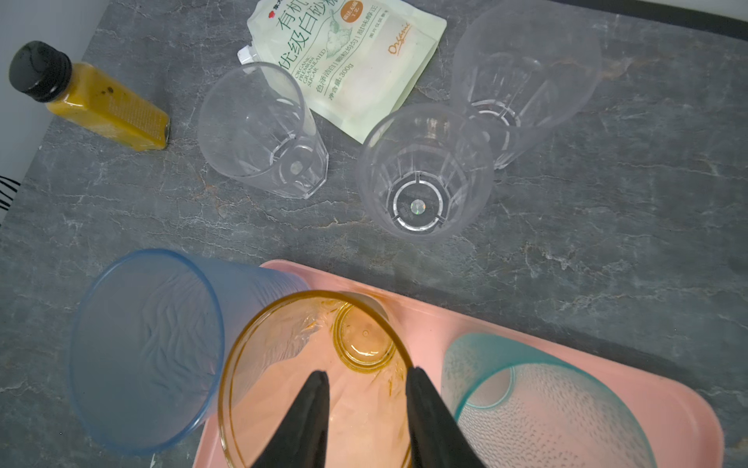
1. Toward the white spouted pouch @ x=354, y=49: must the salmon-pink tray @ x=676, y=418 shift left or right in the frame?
left
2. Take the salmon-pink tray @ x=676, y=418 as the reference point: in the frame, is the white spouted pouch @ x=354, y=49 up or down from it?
up
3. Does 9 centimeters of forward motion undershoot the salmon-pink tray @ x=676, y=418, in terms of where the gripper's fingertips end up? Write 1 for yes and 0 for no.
0
